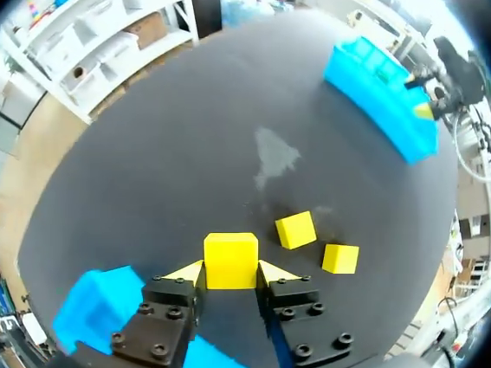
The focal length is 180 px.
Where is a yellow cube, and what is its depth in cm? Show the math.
Position in the image: (231, 260)
Opposite edges: (203, 261), (259, 261)
Size in the image = 259 - 203 = 56 px
Real size ~ 3.3 cm
Distance from the camera = focal length * real size / size in the image = 180 * 3.3 / 56 = 10.6 cm
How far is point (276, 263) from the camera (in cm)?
18.4
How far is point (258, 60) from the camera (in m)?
0.240
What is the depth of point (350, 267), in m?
0.152
